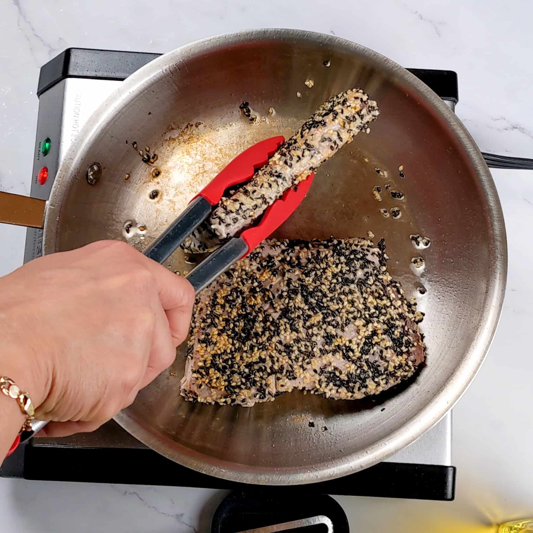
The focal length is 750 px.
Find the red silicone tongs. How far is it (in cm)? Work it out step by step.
Pixel: (203, 211)
Endpoints: (7, 454), (282, 138)
Apparent size = √((282 - 7)² + (454 - 138)²) = 419 px
Actual size ≈ 22.5 cm
Distance from the camera = focal length × actual size / apparent size = 750 × 22.5 / 419 = 40.3 cm
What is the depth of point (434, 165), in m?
0.441
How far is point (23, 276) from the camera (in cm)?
30.7
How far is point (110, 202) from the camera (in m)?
0.440
